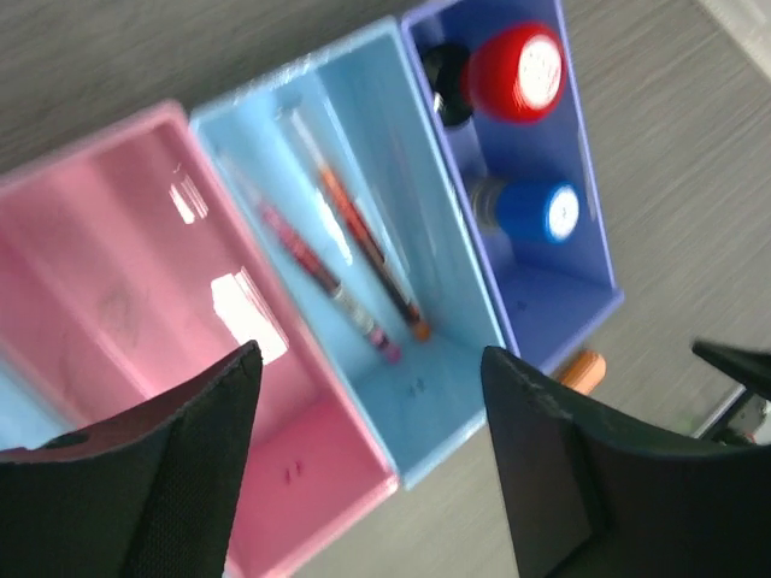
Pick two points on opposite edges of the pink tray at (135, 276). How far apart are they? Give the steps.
True size ≈ 7.5 cm
Edges: (70, 419), (284, 295)
Apparent size = sqrt((284 - 70)^2 + (419 - 295)^2) = 247 px
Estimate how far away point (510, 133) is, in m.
0.24
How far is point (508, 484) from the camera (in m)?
0.12
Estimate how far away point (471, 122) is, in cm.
25.4
